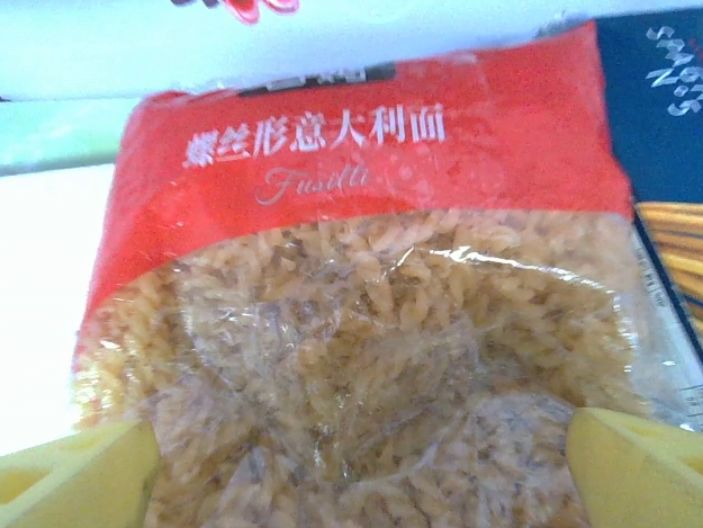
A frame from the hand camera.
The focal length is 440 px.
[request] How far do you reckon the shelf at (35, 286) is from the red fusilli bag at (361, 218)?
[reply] 13.4 cm
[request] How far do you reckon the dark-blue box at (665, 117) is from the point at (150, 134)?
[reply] 16.9 cm
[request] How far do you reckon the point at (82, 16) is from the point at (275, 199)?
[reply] 22.9 cm
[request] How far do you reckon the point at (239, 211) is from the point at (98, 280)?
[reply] 5.0 cm
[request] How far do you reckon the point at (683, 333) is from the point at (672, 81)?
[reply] 8.9 cm
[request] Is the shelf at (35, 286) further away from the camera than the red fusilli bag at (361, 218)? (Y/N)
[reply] Y
